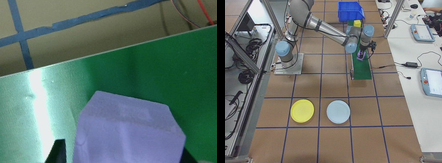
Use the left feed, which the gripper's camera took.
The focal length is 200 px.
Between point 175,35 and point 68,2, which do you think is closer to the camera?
point 175,35

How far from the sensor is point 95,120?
12.2 cm

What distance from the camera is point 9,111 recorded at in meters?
0.179

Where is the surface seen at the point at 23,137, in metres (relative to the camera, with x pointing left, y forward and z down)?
(0.079, 0.183, 0.052)

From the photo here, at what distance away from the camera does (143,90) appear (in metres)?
0.164

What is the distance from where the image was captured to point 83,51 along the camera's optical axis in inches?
9.16

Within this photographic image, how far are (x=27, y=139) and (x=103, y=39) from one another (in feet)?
0.431

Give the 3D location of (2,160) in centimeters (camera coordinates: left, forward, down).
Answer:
(10.1, 18.9, 7.6)

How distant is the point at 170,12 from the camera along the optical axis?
0.215 metres

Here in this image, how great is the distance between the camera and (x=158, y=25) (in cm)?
21.9

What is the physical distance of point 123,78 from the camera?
0.536 ft

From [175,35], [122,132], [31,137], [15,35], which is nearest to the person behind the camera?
[122,132]

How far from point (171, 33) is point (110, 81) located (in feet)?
0.334

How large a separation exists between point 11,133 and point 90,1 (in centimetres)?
15.9

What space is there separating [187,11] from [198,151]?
140 millimetres

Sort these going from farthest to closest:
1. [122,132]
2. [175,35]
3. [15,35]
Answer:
1. [15,35]
2. [175,35]
3. [122,132]

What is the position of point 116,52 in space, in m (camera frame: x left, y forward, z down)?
(-0.006, 0.159, -0.023)

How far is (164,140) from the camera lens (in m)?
0.120

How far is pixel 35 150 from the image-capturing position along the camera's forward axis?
184 millimetres

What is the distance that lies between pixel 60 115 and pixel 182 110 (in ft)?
0.338

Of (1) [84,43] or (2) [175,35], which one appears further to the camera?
(1) [84,43]

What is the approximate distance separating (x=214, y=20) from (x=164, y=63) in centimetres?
10.1

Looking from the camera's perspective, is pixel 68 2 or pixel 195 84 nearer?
pixel 195 84
